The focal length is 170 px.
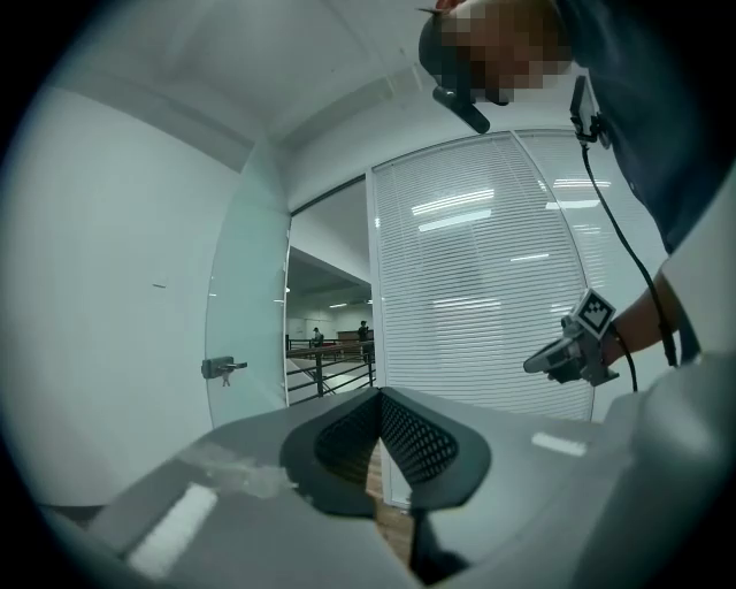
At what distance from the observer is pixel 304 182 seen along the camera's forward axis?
4.778 ft

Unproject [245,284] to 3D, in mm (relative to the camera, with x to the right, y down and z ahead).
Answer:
(-659, -69, 788)

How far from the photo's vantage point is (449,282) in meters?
0.831

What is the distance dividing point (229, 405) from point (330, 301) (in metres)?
3.991

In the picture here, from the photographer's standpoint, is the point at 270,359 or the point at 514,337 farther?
the point at 270,359

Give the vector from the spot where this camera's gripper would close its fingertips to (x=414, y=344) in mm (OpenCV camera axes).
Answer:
(209, 184, 744)

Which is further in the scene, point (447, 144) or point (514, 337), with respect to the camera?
point (447, 144)

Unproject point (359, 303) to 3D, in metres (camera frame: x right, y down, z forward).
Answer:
(-0.305, 0.126, 4.199)

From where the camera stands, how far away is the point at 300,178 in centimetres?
150.5

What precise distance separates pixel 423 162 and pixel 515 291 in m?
1.005

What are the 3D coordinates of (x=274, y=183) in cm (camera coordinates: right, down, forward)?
(-72.7, -85.5, 105.6)

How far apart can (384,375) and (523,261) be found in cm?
91.7

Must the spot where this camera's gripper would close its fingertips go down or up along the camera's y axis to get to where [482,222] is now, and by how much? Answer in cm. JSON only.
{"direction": "up", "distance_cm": 45.5}

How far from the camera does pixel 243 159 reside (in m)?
1.126

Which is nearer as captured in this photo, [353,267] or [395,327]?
[395,327]

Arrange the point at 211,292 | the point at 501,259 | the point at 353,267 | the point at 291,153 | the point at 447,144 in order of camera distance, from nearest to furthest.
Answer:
1. the point at 211,292
2. the point at 501,259
3. the point at 447,144
4. the point at 291,153
5. the point at 353,267

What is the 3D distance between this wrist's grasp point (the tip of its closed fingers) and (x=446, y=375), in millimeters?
810

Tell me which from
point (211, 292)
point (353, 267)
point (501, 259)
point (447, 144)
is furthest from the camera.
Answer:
point (353, 267)

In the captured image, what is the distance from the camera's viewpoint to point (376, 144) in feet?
3.718

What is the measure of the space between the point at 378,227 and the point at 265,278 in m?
0.822

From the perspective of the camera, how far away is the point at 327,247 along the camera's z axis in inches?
91.46

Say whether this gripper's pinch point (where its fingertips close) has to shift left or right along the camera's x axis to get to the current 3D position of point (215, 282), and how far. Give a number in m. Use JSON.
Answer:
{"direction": "left", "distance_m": 0.622}

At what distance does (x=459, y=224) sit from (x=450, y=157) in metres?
0.550

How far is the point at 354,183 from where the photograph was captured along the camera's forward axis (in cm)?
122.1

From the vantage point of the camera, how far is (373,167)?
1122 millimetres

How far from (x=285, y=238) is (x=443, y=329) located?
145.3 centimetres

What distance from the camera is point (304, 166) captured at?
1.538 metres
